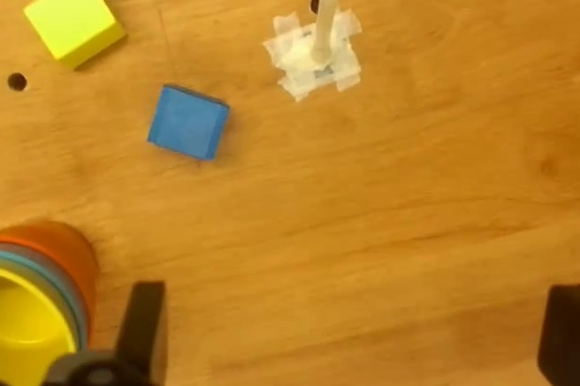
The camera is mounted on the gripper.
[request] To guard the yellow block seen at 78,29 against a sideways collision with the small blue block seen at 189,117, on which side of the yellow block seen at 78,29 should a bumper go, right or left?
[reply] Right
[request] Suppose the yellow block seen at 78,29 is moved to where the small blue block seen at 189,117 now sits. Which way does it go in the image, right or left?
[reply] Right
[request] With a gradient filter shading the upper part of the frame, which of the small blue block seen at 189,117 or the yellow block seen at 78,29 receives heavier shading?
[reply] The yellow block
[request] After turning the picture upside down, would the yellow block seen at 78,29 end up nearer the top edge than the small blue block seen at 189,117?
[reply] No
